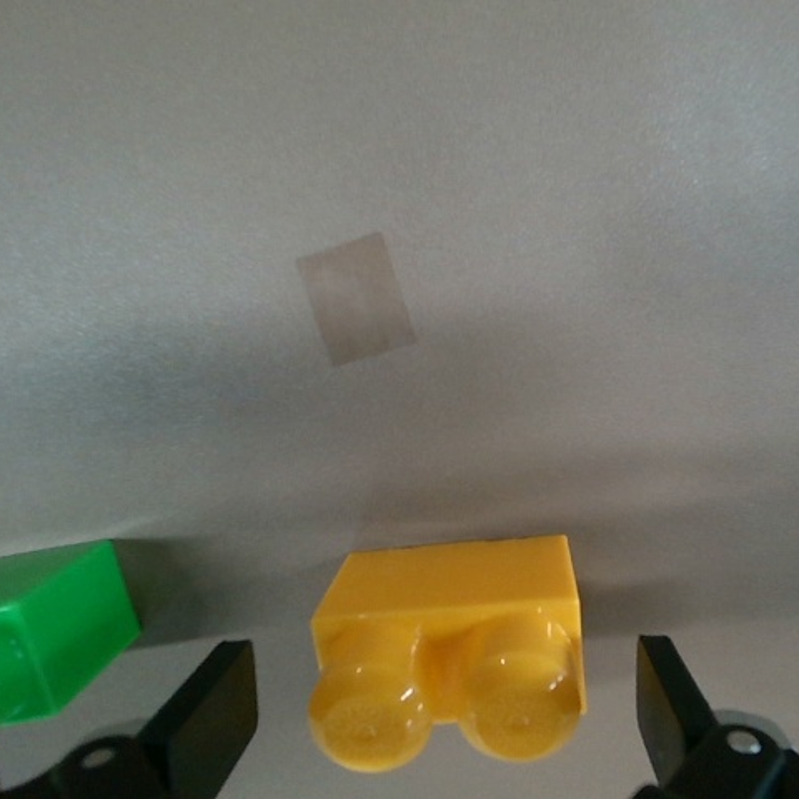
In order to align with the green plastic brick, should the arm translate left or right? Answer: left
Could you estimate how far the green plastic brick is from the camera? In cm, please. Answer: 15.0
